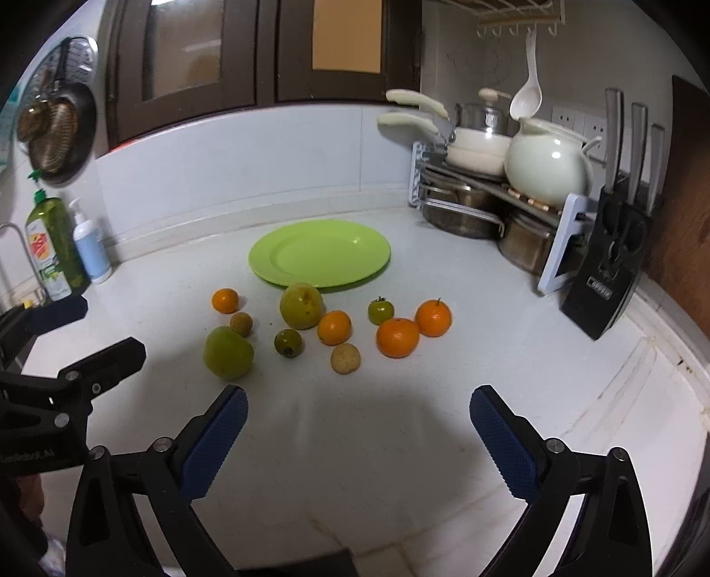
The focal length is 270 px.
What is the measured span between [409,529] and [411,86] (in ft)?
2.642

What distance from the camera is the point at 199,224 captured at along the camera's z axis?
482mm

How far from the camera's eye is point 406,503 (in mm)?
157

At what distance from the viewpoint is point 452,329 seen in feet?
1.003

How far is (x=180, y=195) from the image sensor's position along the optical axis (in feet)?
1.443

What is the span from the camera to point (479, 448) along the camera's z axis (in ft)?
0.622

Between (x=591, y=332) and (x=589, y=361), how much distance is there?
5.4 centimetres

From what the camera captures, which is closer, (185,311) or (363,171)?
(185,311)

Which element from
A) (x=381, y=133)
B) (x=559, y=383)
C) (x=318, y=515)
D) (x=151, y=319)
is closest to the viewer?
(x=318, y=515)

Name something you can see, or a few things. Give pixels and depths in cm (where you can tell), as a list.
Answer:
- lime green plate [319, 252]: 43.0 cm
- black knife block [612, 262]
- pot rack [569, 243]: 31.6 cm

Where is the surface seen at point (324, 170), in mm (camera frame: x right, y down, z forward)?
(-76, -289, 533)

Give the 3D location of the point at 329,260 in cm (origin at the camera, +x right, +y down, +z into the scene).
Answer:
(-4.6, -6.8, 41.1)

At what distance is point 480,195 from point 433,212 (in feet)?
0.365

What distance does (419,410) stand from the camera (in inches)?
8.80

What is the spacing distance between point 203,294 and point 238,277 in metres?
0.060

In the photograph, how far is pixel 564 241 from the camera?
289mm

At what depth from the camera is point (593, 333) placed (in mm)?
283

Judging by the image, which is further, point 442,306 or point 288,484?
point 442,306
